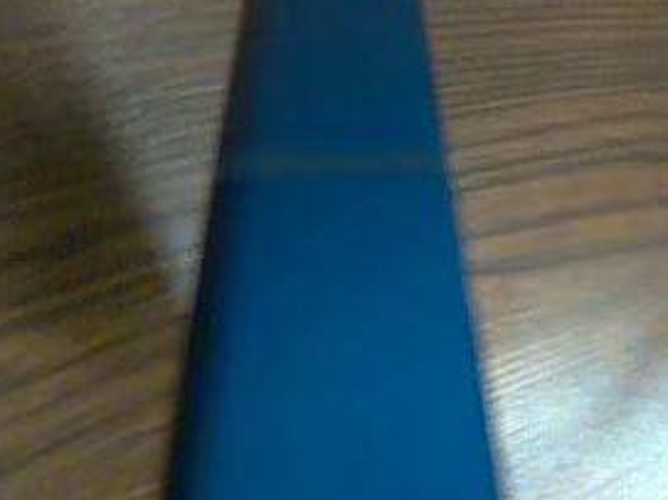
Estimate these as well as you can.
Question: Is the surface at <592, 370> out past 30 cm from the camera?
Answer: no

Question: Is the surface at <186, 240> out past 7.1 cm from the camera?
Answer: yes

Question: Is the surface at <223, 25> out past 30 cm from the camera?
Answer: no

Question: Is the surface at <141, 240> out past 26 cm from the camera?
Answer: no

Question: Is the surface at <647, 331> out past 43 cm from the camera?
Answer: no

Question: Is the surface at <504, 178> out past 20 cm from the camera?
Answer: no

Question: Distance of the surface at <592, 370> relative to the surface at <223, 25> (centimeters)? No need to be exact. Number only.
Answer: 13

Question: The surface at <198, 163> is how far from the camera (centimeters)? No need to be exact. Number only.
Answer: 12

